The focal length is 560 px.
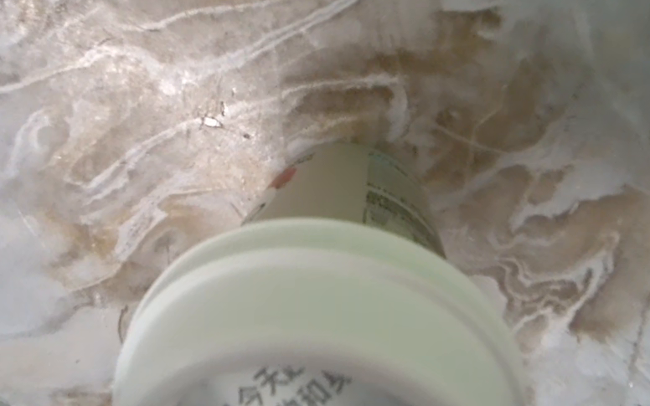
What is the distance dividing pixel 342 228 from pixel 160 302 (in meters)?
0.029

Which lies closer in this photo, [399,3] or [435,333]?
[435,333]

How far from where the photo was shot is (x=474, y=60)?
13.6 cm

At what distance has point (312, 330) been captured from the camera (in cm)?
7.5

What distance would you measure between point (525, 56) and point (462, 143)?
0.026 m

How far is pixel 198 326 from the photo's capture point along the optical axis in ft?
0.261

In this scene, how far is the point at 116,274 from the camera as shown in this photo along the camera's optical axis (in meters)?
0.177

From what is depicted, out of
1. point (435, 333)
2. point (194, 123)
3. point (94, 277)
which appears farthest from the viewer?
point (94, 277)

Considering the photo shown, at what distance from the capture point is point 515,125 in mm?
142

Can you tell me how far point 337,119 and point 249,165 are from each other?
0.028 meters

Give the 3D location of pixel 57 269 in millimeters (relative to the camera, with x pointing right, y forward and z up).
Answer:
(-83, 178, -18)

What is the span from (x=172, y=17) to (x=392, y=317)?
0.321ft

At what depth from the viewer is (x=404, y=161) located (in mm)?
150

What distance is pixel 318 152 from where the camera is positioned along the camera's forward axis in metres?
0.145

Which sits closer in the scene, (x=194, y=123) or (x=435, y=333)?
(x=435, y=333)

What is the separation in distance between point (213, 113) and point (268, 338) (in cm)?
8.7

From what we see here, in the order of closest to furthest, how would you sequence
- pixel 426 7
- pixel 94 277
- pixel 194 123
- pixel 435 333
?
pixel 435 333 < pixel 426 7 < pixel 194 123 < pixel 94 277

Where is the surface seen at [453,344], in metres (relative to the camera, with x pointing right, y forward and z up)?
(0.017, 0.079, -0.017)

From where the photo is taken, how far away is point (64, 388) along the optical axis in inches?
7.88

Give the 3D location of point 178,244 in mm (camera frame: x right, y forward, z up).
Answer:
(-43, 169, -10)

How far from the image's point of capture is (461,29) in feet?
0.436

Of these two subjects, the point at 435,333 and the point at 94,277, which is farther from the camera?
the point at 94,277
